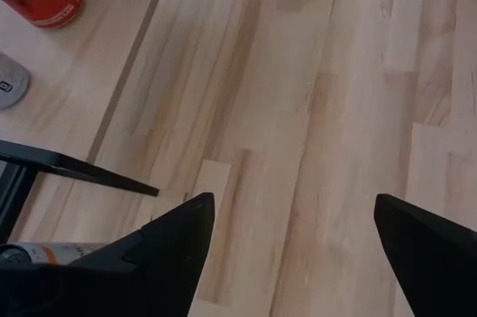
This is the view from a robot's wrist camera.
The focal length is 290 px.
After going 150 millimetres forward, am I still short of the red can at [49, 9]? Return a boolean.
True
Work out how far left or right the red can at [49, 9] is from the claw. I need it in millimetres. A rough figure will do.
239 millimetres left
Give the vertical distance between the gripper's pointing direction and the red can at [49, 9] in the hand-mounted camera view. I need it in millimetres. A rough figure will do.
97 millimetres up
